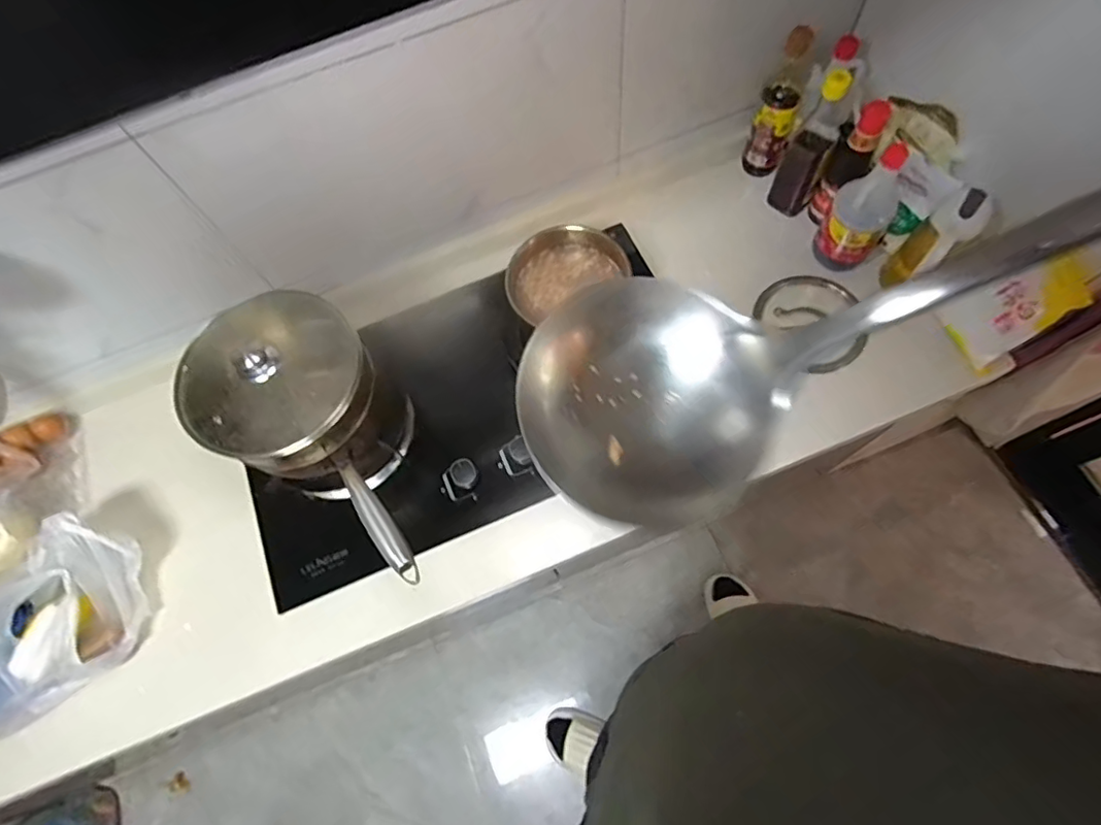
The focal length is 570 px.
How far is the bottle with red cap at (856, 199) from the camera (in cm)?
91.3
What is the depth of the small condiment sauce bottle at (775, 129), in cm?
102.3
